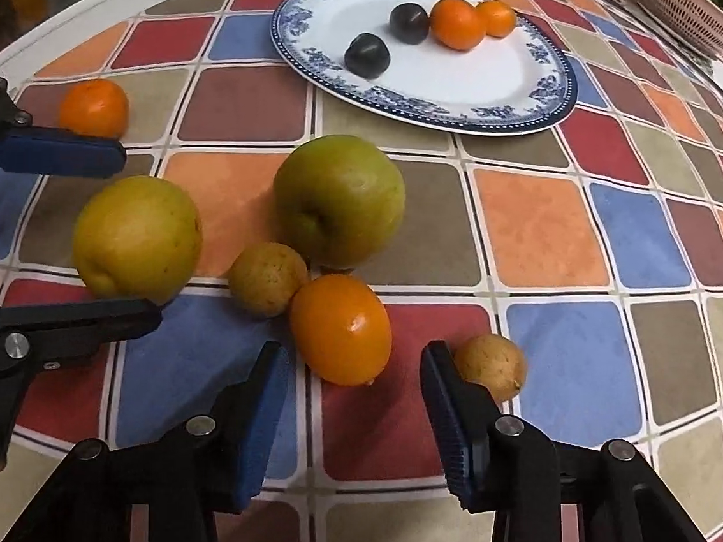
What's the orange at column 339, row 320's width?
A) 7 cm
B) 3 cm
B
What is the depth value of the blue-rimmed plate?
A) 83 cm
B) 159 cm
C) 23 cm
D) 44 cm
C
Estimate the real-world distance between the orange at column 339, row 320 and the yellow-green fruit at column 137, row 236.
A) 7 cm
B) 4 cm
A
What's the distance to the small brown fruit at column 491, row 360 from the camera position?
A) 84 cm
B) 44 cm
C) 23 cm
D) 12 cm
D
